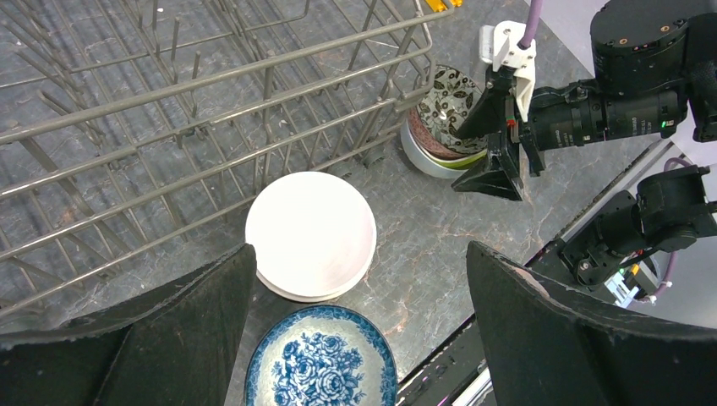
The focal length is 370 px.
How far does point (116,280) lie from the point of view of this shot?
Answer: 0.349 m
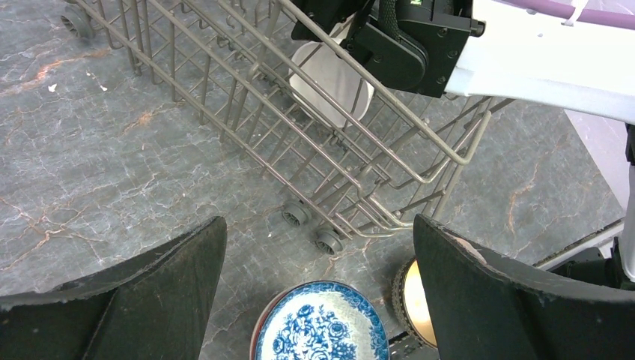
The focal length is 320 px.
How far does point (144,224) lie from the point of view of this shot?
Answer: 0.337 m
